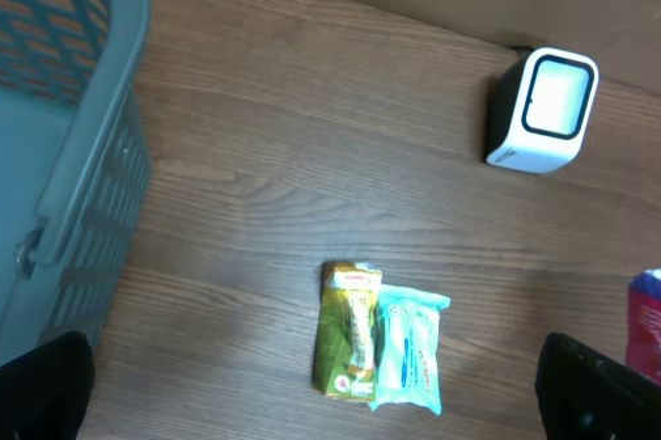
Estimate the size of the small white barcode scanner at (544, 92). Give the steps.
True size ≈ 13.6 cm
Endpoints: (525, 170), (555, 49)
Size in pixels = √((555 - 525)² + (170 - 49)²) = 125 px
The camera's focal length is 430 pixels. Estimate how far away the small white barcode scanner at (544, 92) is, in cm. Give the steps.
Depth = focal length · true size / size in pixels = 430 · 13.6 / 125 = 46.8 cm
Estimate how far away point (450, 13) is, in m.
0.517
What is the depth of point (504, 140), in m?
0.474
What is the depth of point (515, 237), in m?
0.510
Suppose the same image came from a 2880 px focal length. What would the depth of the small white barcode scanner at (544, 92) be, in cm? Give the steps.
Depth = focal length · true size / size in pixels = 2880 · 13.6 / 125 = 313.3 cm
